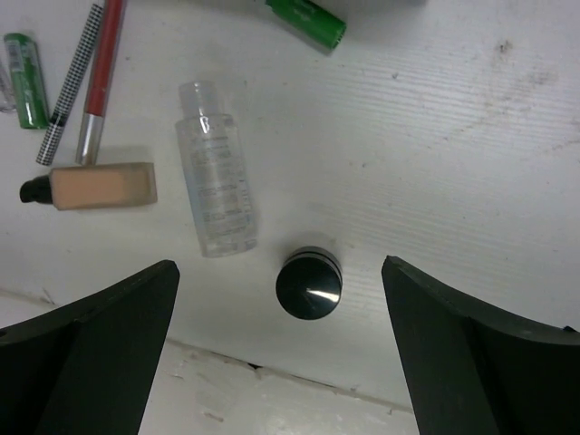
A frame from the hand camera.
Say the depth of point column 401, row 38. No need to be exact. 24 centimeters
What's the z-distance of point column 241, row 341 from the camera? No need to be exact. 29 centimeters
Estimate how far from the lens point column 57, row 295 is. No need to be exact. 31 centimeters
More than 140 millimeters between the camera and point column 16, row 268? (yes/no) yes
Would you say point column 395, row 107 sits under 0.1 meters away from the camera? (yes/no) no
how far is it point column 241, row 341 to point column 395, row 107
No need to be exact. 21 centimeters
